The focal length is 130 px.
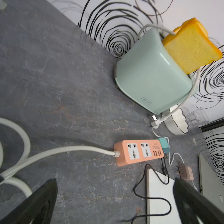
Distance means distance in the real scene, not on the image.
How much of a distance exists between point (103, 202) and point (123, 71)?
0.991 ft

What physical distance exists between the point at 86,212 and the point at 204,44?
380 mm

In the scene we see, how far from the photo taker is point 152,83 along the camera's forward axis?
0.35 metres

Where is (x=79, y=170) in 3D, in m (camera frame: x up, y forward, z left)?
(-0.098, 0.227, 0.058)

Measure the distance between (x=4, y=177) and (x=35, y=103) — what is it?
0.387ft

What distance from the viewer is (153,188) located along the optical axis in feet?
1.00

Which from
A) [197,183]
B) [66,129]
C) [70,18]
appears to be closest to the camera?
[66,129]

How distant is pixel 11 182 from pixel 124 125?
10.02 inches

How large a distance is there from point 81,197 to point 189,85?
1.191 ft

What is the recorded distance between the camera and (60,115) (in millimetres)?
246

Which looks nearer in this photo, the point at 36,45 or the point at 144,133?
the point at 36,45

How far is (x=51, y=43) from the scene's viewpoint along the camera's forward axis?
30.4cm

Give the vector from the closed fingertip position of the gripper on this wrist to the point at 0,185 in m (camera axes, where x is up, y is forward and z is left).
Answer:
(-0.027, 0.052, 0.131)

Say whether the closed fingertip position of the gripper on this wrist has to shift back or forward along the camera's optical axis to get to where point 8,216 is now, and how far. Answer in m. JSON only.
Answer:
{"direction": "back", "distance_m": 0.033}

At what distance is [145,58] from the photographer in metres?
0.31

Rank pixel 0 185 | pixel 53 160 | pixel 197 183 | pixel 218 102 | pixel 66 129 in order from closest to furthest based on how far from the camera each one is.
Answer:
pixel 0 185, pixel 53 160, pixel 66 129, pixel 197 183, pixel 218 102

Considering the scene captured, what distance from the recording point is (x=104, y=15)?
0.42m

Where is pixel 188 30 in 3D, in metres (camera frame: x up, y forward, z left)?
(0.157, 0.254, -0.157)

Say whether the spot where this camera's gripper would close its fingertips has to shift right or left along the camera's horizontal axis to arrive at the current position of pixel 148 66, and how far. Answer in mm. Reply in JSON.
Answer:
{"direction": "right", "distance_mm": 90}

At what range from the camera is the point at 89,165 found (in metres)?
0.24

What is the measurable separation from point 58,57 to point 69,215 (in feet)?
0.97

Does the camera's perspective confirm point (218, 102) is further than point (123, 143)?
Yes

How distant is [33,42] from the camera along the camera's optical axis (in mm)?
275

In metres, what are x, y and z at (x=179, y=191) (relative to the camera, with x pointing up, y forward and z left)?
(-0.051, 0.085, -0.047)

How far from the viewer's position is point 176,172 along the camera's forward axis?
1.374 ft

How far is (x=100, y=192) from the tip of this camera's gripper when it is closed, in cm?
16.6

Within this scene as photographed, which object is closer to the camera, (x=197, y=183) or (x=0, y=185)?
(x=0, y=185)
